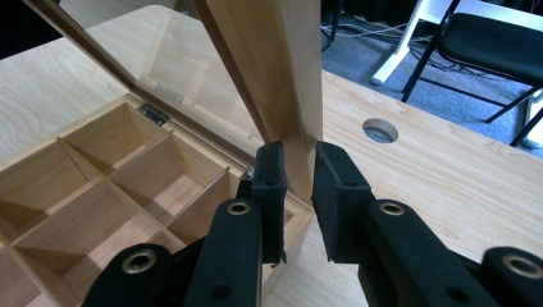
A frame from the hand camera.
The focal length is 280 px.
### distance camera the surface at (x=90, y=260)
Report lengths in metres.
Roughly 0.245 m

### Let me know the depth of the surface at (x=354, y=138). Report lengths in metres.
Roughly 0.374 m

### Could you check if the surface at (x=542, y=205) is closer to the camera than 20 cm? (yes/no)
No

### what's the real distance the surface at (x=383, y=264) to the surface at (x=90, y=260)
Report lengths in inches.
Roughly 10.6 in

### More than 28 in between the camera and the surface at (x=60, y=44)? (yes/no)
No

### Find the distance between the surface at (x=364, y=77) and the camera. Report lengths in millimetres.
Roughly 1559 mm

